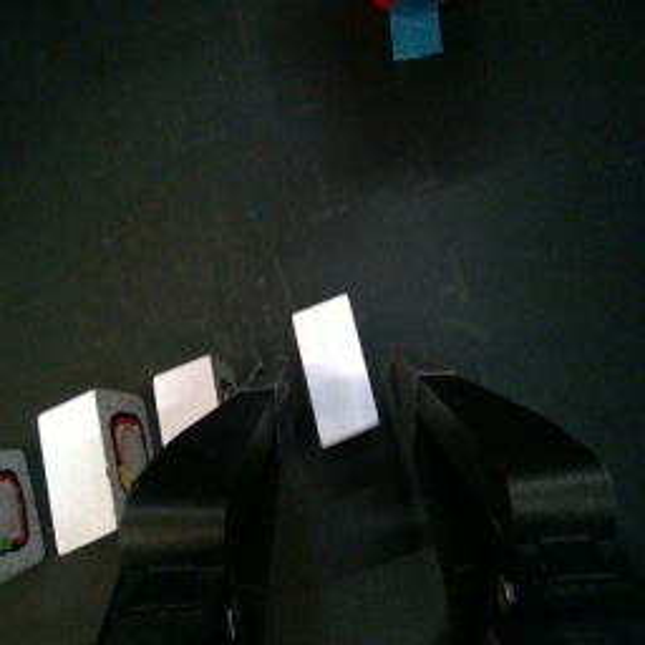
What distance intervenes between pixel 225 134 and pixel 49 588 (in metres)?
0.168

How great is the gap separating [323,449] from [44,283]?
0.465 feet

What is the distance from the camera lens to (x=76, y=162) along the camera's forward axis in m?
0.192

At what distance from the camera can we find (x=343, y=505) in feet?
0.547

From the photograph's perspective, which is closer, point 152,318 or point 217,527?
point 217,527

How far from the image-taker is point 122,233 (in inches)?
7.32

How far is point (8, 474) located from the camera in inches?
6.27

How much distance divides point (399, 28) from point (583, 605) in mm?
197

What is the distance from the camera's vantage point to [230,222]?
7.33 inches

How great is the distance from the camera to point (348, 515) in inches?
6.53

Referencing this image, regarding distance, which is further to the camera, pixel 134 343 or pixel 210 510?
pixel 134 343

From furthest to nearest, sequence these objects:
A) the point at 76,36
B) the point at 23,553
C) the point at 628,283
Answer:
the point at 76,36
the point at 628,283
the point at 23,553

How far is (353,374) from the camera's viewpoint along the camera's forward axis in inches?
5.50

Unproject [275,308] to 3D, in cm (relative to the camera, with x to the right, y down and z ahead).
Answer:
(-2.2, -0.4, 18.0)

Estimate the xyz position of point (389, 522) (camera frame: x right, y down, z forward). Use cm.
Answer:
(2.7, 6.4, 16.5)

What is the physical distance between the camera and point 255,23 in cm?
20.2

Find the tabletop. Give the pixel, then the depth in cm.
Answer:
(152, 180), 19.0 cm

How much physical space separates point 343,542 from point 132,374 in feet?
0.354
